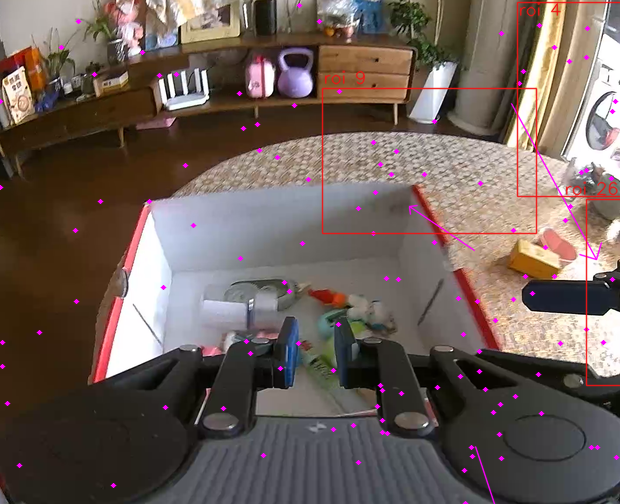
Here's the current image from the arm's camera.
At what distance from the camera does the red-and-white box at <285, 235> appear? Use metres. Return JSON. {"answer_m": 0.35}
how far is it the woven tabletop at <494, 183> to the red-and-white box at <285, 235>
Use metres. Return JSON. {"answer_m": 0.42}
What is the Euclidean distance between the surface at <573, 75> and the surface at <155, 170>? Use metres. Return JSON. {"answer_m": 2.31}
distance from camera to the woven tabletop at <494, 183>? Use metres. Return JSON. {"answer_m": 0.53}
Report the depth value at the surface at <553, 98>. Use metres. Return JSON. {"answer_m": 1.31}
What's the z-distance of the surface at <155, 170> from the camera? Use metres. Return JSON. {"answer_m": 1.44}
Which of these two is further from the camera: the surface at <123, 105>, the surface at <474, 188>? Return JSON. {"answer": "surface at <123, 105>"}
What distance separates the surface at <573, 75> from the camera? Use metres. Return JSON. {"answer_m": 1.16}
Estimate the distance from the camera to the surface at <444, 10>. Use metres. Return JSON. {"answer_m": 1.36}
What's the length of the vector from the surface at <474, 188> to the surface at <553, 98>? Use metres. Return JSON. {"answer_m": 1.54}
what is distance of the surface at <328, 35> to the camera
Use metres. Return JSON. {"answer_m": 1.47}
